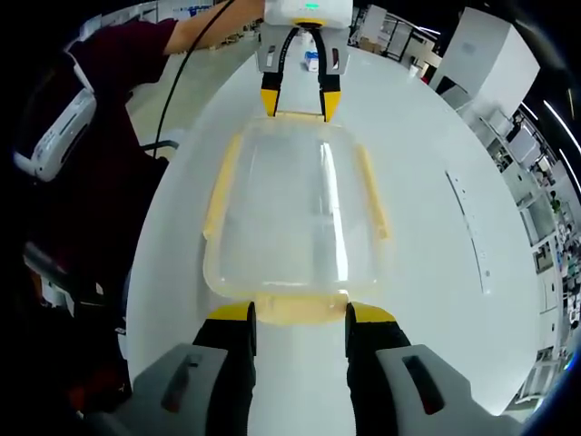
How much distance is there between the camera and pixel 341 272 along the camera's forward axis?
0.676 feet

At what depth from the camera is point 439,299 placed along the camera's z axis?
208 mm

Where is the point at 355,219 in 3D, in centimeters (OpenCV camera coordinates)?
(6.9, -0.1, 24.1)

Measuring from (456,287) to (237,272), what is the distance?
0.321m

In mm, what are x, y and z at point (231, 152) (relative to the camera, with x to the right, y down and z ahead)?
(-70, -68, 173)

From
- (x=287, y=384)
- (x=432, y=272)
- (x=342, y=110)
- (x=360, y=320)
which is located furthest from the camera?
(x=342, y=110)

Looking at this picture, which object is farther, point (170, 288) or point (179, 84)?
point (179, 84)

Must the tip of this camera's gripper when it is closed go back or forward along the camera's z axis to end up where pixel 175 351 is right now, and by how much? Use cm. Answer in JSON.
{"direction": "back", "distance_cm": 7.8}

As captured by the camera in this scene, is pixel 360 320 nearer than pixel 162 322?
Yes

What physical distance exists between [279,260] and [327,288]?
60 millimetres

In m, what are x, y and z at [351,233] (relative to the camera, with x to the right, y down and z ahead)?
(0.061, 0.016, 0.231)

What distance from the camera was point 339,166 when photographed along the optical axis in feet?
0.909

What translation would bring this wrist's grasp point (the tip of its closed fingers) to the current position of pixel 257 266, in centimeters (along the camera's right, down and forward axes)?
(-5.9, -0.7, 6.7)

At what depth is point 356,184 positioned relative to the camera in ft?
0.880

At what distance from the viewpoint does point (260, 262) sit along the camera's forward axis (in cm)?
19.8

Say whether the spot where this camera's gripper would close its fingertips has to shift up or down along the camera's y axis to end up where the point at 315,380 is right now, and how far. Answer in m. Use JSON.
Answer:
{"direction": "down", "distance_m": 0.112}

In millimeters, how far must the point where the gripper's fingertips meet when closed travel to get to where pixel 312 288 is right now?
65

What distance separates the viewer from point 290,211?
23.1cm

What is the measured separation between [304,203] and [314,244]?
54 mm

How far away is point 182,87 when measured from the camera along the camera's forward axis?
1710 mm

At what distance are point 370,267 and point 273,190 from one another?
0.155m

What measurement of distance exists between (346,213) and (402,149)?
24.2 cm

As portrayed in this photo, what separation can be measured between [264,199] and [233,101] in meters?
0.294

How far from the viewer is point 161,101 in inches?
57.90

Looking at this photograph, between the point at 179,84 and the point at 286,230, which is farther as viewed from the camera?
the point at 179,84

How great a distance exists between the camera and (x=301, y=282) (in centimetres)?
19.3

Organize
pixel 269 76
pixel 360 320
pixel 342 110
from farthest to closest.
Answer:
pixel 342 110 > pixel 269 76 > pixel 360 320
